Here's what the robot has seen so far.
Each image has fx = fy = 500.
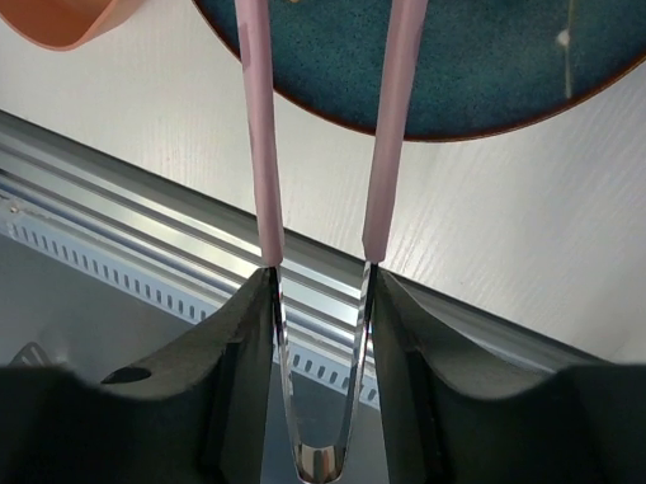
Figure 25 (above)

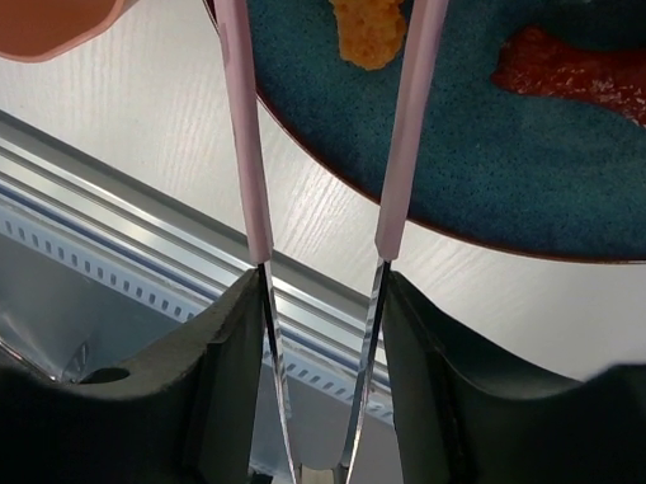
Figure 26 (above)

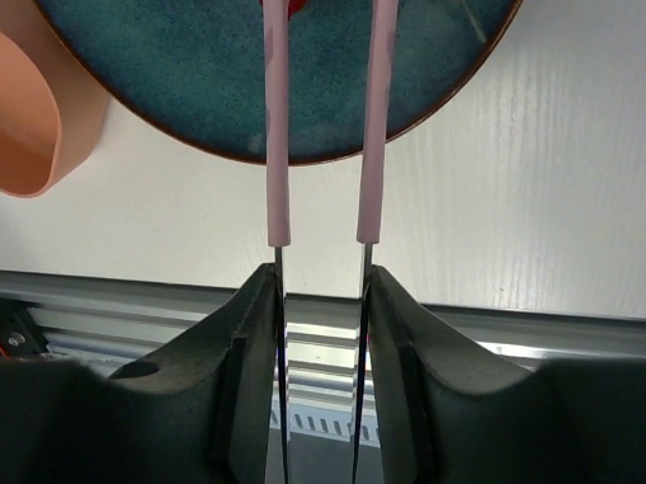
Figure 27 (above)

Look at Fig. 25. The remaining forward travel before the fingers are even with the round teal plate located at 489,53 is 97mm.
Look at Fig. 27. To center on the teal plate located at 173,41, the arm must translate left.
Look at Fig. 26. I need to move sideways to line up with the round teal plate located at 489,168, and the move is 59mm to the right.
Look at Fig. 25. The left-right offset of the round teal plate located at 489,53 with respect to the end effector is 68mm to the right.
